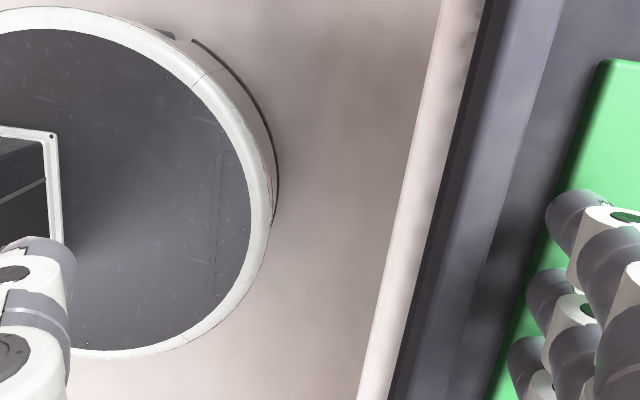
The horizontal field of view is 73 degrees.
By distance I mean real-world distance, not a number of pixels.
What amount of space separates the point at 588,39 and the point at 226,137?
0.555m

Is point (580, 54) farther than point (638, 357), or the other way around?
point (580, 54)

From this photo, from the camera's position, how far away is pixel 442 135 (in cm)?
37.7

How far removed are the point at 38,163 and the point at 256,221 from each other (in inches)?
12.80

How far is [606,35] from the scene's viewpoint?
150 mm

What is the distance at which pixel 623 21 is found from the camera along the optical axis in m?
0.149

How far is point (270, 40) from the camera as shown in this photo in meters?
0.852

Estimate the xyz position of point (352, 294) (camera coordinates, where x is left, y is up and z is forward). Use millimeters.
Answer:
(-79, -229, 1051)

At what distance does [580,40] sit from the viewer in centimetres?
15.1

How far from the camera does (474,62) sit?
0.608 feet

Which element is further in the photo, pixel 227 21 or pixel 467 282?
pixel 227 21

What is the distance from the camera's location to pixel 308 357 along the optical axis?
1113 millimetres

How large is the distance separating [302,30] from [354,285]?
58.3 cm

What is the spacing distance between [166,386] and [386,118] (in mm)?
883

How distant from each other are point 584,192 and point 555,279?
31 mm

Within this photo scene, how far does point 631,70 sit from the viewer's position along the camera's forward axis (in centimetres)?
14.5

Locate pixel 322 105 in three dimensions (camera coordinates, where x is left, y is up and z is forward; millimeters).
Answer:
(-5, 195, 896)

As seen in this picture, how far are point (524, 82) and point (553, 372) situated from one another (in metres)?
0.087

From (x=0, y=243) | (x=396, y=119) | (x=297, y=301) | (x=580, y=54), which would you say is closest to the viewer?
(x=580, y=54)

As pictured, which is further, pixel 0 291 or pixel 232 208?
pixel 232 208

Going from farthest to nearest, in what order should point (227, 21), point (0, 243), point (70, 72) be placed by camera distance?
1. point (227, 21)
2. point (70, 72)
3. point (0, 243)

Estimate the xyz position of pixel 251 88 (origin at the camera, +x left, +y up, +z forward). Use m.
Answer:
(0.139, 0.227, 0.882)

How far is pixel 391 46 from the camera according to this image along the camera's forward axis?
0.859 m
